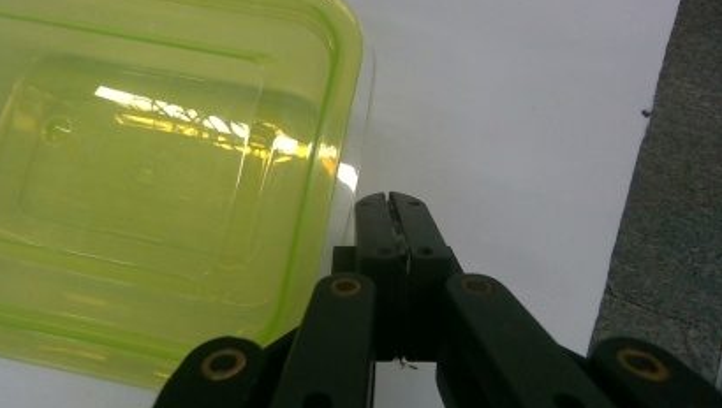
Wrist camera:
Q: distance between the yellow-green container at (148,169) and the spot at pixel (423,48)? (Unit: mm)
~125 mm
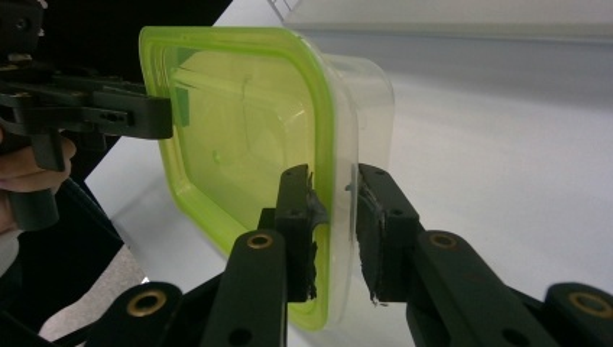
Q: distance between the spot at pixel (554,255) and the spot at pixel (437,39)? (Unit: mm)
~177 mm
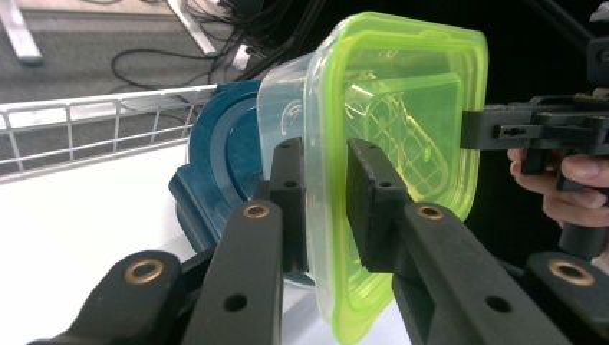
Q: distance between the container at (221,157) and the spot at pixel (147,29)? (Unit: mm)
~1723 mm
